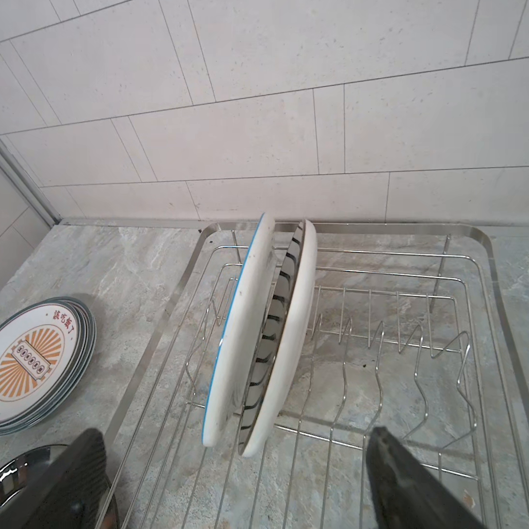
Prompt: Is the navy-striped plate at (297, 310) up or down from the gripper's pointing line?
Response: Down.

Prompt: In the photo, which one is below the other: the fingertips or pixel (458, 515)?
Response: Pixel (458, 515).

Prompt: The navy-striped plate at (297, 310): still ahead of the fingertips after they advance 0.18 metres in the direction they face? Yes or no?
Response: No.

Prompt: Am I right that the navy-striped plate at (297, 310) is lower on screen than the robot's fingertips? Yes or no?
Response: No.

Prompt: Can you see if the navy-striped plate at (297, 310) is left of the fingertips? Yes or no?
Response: No.

